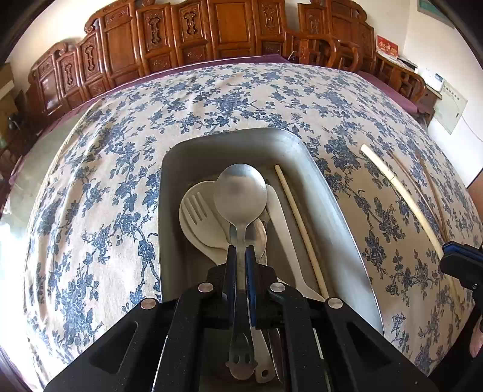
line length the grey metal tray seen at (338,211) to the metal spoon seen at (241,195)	7 cm
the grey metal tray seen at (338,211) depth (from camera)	11 cm
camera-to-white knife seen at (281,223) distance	15 cm
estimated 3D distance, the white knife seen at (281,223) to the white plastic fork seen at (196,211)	7 cm
